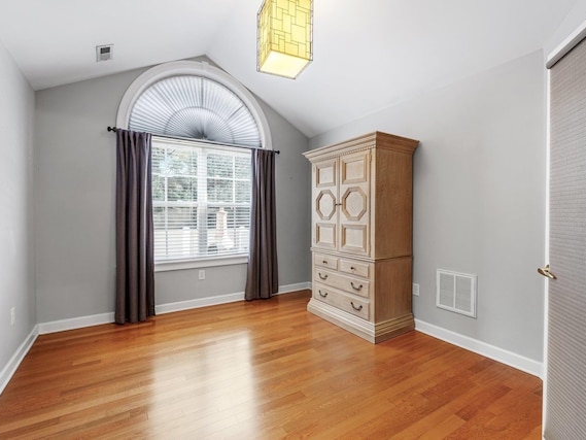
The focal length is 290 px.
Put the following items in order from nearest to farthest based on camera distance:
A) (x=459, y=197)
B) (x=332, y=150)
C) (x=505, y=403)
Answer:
(x=505, y=403) < (x=459, y=197) < (x=332, y=150)

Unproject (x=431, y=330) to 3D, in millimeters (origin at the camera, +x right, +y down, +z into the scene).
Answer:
(1329, 1060, 2804)

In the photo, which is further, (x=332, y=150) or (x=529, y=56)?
(x=332, y=150)

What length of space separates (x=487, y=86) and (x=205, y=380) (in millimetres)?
3134

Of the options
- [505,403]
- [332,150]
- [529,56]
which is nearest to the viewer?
[505,403]

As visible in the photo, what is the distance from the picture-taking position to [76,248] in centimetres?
306

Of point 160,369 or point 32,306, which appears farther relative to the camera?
point 32,306

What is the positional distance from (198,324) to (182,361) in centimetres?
81

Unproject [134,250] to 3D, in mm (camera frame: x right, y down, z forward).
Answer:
(-1709, 332, 3182)

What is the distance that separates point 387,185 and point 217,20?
92.9 inches

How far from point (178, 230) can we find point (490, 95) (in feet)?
11.4

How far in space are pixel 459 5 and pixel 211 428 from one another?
3080 mm

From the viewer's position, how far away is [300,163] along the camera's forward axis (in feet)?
14.6

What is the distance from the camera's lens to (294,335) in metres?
2.82

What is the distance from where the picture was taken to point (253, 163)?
3978 millimetres

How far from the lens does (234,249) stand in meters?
4.03

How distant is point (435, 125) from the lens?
2.77 metres

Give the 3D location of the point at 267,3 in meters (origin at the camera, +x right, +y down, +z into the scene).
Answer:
(-0.16, -1.37, 1.85)

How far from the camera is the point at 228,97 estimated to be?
13.0 ft

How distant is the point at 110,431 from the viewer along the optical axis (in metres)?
1.57

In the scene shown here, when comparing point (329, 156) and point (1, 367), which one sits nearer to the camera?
point (1, 367)

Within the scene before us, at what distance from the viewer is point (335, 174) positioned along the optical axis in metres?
3.14

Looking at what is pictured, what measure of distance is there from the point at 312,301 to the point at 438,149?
212 centimetres
